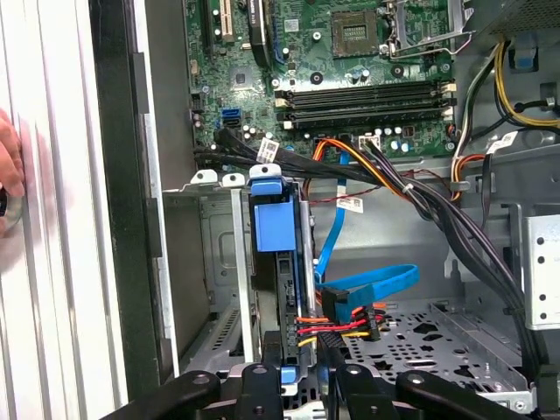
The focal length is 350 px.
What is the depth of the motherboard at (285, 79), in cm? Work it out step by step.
Actual size ~ 24.5 cm
Opposite edges: (190, 79), (451, 79)
Apparent size = 451 - 190 = 261 px
Depth = focal length * actual size / apparent size = 350 * 24.5 / 261 = 32.9 cm
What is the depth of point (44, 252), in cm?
36.8
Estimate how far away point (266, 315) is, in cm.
20.1
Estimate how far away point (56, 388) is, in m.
0.373
